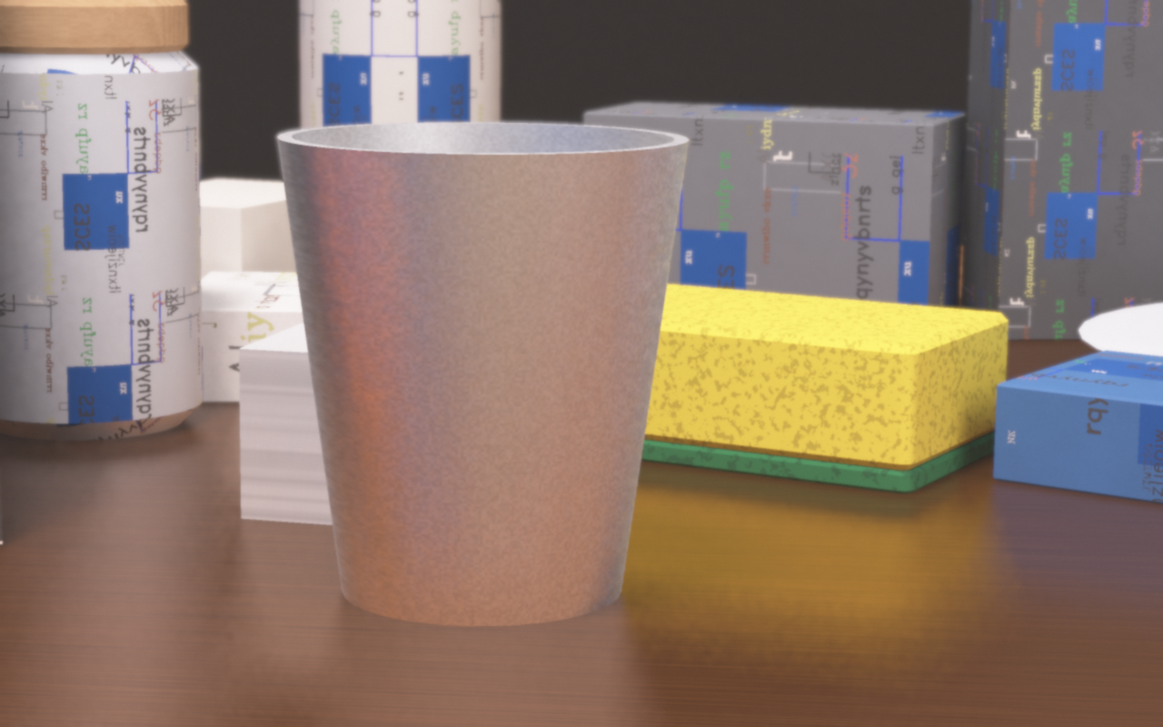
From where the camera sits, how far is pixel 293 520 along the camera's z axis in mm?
601

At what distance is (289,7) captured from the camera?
4.447 m

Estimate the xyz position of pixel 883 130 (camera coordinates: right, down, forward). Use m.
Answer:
(0.106, -0.082, 0.874)

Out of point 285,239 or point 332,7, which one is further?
point 332,7

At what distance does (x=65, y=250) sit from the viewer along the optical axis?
681 mm

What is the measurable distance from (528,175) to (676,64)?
4403 mm

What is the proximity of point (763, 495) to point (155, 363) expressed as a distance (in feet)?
0.593

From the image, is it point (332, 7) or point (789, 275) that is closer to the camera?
point (789, 275)

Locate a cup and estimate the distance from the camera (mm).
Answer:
[482, 354], 494 mm

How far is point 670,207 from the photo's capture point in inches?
20.22

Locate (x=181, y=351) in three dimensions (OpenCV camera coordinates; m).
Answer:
(-0.114, -0.003, 0.705)

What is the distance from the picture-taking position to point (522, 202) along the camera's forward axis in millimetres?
486

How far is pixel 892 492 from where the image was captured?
64.0 cm

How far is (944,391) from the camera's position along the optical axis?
2.138 ft

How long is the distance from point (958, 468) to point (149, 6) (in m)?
0.255

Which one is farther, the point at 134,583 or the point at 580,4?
the point at 580,4

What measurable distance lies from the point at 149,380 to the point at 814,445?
0.621 feet

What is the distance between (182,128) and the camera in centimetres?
69.7

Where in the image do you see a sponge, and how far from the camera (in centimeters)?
(823,388), 64.5 centimeters
